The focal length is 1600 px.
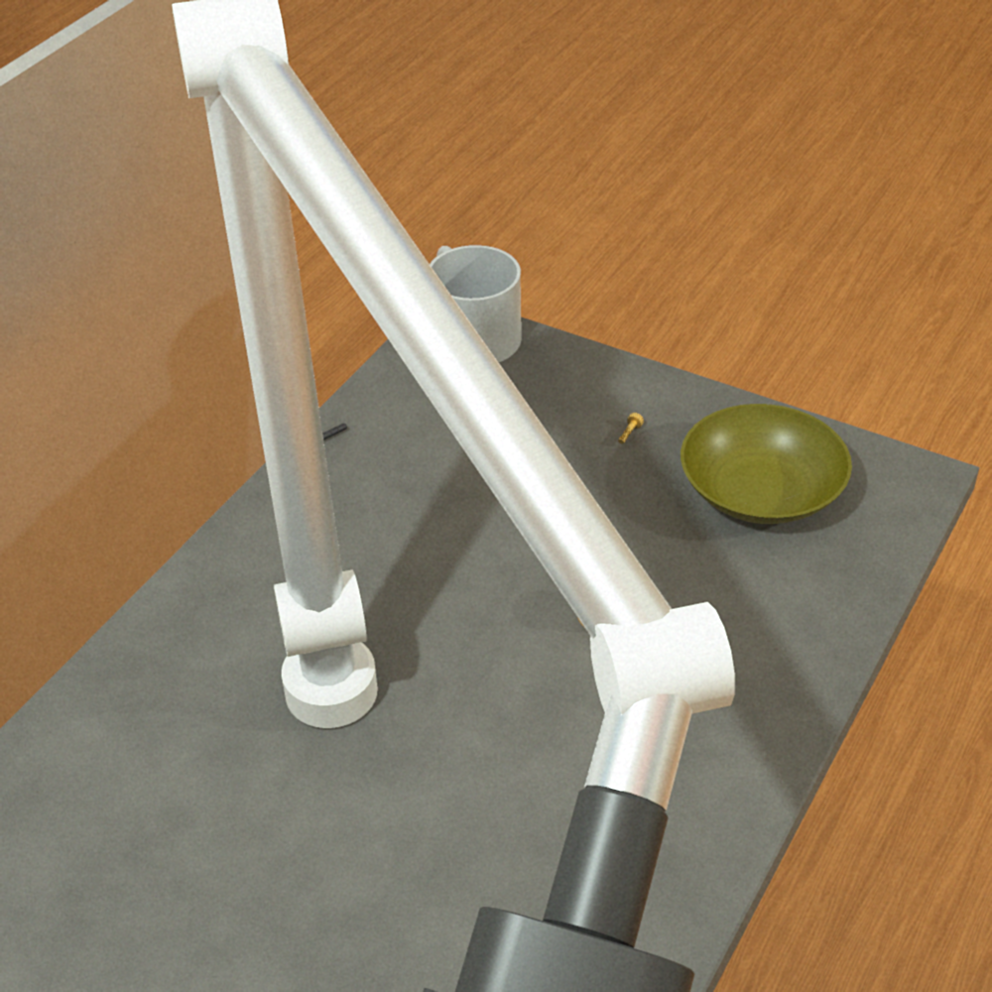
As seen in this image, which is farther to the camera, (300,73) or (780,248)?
(300,73)

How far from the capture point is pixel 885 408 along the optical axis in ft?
8.788

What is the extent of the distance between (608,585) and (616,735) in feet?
0.246

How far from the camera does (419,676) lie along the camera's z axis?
124.7 cm

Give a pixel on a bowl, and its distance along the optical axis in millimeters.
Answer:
(766, 462), 1411 millimeters

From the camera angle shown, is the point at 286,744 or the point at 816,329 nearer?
the point at 286,744

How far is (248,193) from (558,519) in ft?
0.998

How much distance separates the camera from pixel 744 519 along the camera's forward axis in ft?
4.366

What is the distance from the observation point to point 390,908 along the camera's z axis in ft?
3.600

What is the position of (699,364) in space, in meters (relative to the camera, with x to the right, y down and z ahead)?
(0.354, -0.228, 2.774)

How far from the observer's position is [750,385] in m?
2.730

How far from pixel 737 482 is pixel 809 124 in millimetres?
2143

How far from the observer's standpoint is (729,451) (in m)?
1.415

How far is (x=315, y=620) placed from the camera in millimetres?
1145

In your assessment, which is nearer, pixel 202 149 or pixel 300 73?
pixel 202 149

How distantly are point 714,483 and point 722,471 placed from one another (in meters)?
0.019

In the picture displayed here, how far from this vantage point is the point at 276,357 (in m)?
1.025

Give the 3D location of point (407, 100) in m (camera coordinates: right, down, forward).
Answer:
(-0.192, -0.854, 3.453)
